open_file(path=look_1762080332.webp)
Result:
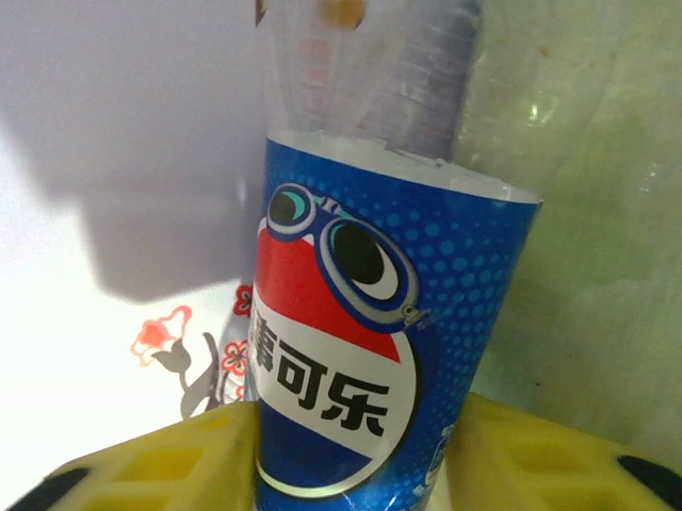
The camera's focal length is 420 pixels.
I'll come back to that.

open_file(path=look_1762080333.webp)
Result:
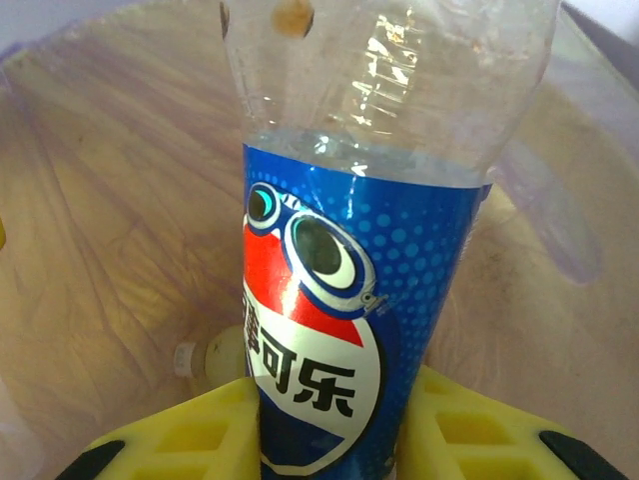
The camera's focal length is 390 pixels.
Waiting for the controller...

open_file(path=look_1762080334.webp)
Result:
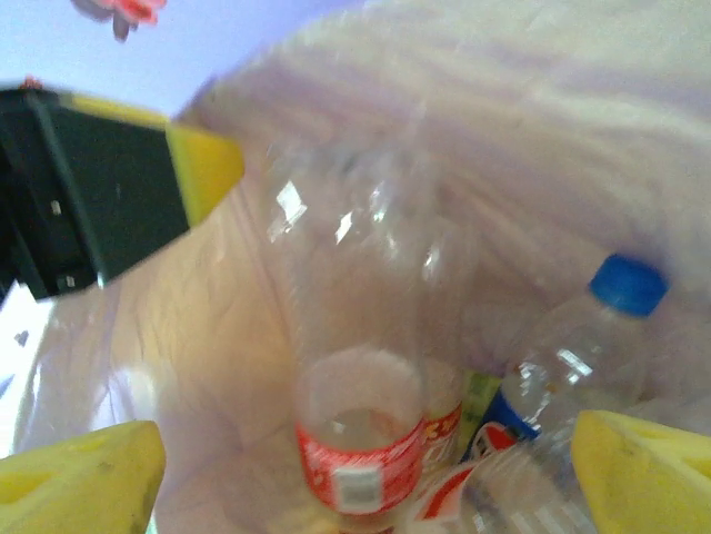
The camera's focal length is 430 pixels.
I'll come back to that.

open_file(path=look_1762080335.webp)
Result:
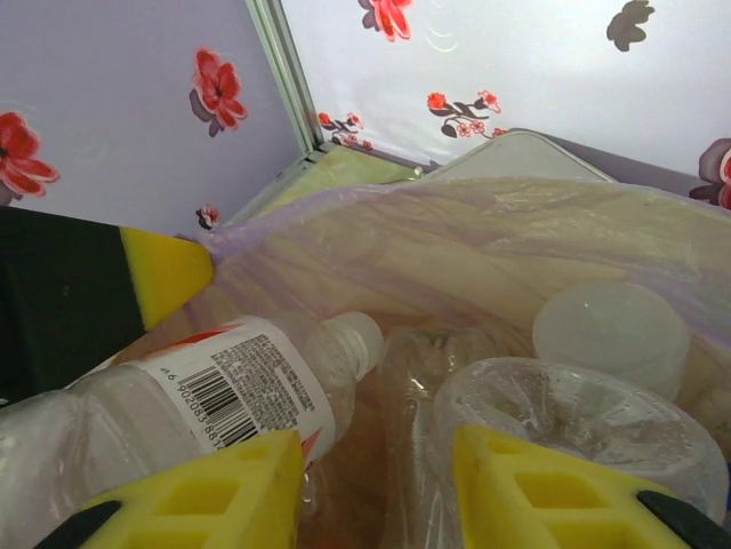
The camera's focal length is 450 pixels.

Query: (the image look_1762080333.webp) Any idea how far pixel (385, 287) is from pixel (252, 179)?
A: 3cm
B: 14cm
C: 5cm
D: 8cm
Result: A
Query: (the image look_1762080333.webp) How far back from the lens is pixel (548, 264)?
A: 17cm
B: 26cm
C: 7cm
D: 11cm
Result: A
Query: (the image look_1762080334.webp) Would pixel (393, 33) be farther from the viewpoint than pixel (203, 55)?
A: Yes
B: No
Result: B
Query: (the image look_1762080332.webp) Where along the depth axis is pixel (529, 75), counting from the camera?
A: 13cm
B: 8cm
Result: B
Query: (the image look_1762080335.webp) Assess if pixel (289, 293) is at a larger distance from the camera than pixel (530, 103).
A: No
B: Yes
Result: A
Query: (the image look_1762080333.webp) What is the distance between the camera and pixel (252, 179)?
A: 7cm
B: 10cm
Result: A
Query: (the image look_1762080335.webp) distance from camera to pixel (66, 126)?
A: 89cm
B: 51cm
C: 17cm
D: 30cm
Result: B
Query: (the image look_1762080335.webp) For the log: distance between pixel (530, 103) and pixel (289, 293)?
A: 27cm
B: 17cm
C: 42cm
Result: C
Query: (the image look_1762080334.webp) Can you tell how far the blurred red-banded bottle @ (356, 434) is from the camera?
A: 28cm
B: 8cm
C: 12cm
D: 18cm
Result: D
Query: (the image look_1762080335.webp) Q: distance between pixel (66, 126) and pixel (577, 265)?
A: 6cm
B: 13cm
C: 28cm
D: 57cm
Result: D
